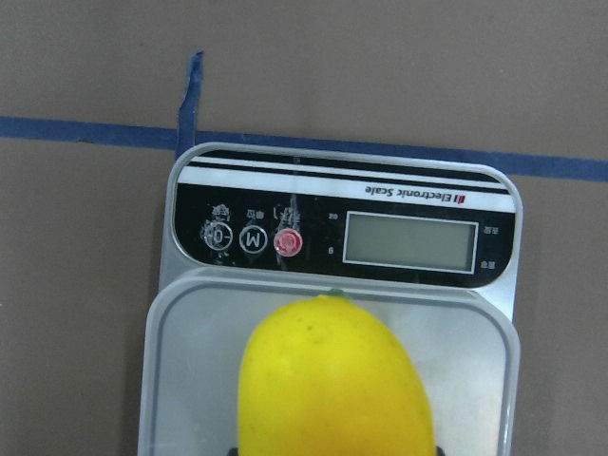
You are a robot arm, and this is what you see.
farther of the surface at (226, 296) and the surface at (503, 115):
The surface at (503, 115)
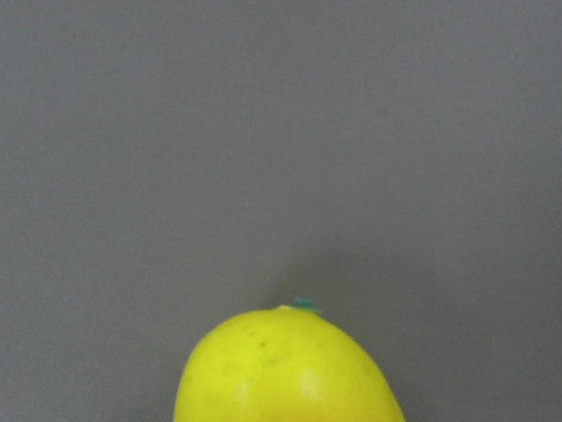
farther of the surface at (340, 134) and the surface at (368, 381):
The surface at (340, 134)
